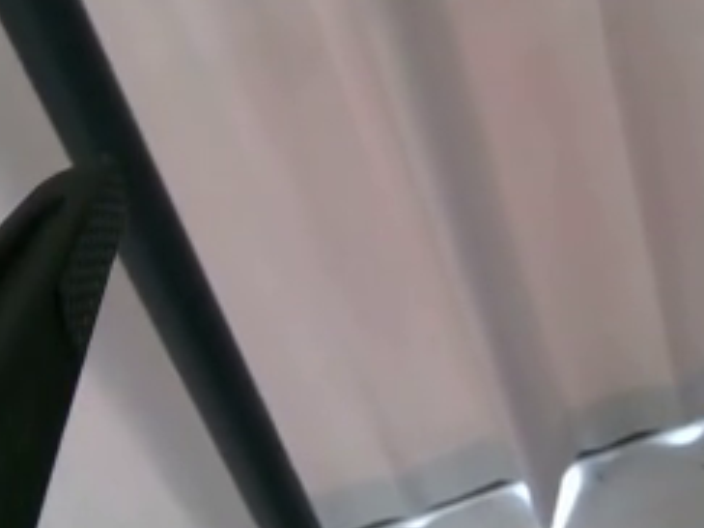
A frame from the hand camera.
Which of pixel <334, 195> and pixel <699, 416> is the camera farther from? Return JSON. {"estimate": "pixel <699, 416>"}
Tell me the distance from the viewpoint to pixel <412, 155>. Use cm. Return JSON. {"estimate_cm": 101.8}
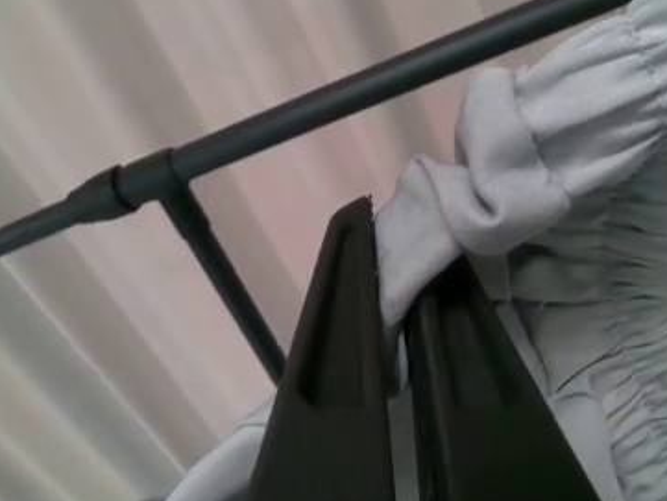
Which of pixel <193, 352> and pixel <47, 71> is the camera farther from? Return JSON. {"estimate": "pixel <193, 352>"}
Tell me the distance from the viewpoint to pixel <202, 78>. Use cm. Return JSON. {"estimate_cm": 111.2}
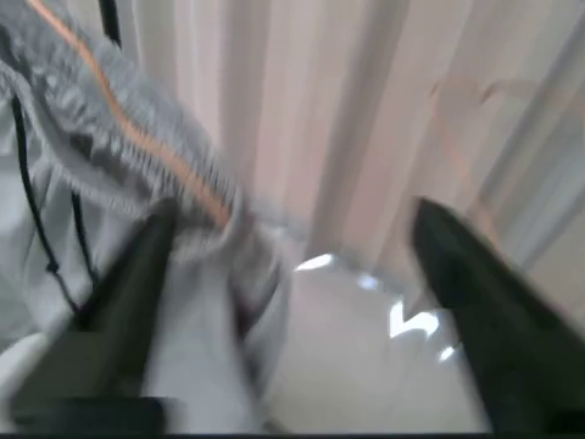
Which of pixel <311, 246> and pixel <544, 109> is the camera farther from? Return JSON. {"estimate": "pixel <311, 246>"}
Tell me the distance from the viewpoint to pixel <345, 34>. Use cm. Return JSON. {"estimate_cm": 106.6}
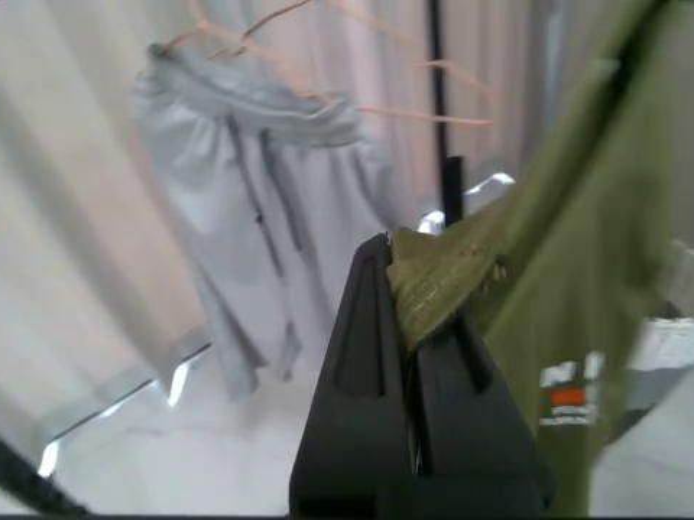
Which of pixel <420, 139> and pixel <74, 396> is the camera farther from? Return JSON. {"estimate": "pixel <420, 139>"}
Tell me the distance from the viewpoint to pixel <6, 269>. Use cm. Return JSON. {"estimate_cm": 109.2}
